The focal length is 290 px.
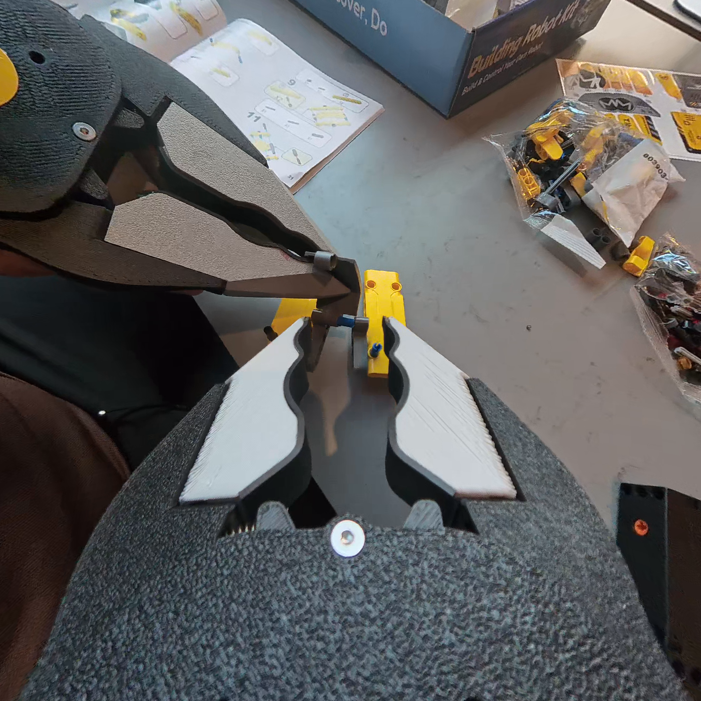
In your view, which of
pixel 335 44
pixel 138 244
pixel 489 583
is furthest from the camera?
pixel 335 44

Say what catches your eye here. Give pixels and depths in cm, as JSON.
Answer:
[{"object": "table", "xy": [474, 303], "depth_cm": 19.6}, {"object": "yellow beam", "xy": [381, 303], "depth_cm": 17.4}]

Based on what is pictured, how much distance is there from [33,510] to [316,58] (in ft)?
1.339

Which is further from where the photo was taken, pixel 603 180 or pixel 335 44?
pixel 335 44

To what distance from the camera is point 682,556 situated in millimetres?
128

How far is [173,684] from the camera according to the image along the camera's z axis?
37 mm

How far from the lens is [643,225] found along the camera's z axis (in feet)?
0.740

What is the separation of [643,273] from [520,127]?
0.545 ft

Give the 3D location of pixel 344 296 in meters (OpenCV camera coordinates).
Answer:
(-0.003, -0.029, 0.158)

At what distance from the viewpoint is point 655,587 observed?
0.420 ft

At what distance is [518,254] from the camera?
0.211 meters

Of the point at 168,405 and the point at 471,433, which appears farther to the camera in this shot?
the point at 168,405

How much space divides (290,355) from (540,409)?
6.04 inches

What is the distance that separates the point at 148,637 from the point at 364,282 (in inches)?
6.57

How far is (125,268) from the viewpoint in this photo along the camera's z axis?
10.3cm

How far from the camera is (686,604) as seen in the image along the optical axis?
0.122m

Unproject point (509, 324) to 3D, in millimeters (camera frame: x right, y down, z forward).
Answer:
(104, -17, 192)

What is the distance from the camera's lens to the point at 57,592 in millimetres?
156
